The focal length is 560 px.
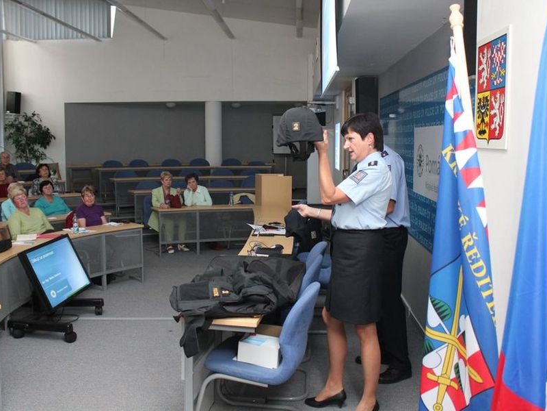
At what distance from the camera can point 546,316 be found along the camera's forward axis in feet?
5.23

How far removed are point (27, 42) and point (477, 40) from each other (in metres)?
13.3

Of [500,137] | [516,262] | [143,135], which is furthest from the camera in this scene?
[143,135]

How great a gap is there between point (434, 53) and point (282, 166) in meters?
11.7

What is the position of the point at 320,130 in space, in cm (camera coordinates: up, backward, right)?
(39, -295, 25)

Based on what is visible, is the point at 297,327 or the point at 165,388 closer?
the point at 297,327

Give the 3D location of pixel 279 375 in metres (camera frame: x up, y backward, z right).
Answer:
(-0.88, -2.92, 0.03)

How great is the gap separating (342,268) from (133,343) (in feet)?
7.69

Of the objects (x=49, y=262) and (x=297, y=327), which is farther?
(x=49, y=262)

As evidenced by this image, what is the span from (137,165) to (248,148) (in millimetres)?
3626

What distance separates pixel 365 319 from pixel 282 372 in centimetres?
52

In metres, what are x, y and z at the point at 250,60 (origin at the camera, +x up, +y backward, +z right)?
(3.44, -13.43, -0.55)

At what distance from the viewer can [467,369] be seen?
1948mm

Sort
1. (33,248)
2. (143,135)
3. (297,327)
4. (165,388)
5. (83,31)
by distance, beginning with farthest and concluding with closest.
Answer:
1. (143,135)
2. (83,31)
3. (33,248)
4. (165,388)
5. (297,327)

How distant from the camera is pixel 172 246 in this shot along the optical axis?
8.63 meters

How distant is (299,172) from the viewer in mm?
16301

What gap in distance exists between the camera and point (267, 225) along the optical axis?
598 cm

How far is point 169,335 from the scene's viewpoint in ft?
15.7

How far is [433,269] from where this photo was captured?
6.84 ft

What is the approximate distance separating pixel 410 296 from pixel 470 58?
3.10 meters

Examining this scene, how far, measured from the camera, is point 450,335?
2.06 metres

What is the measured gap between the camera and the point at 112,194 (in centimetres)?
1198

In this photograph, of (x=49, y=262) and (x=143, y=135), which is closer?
(x=49, y=262)
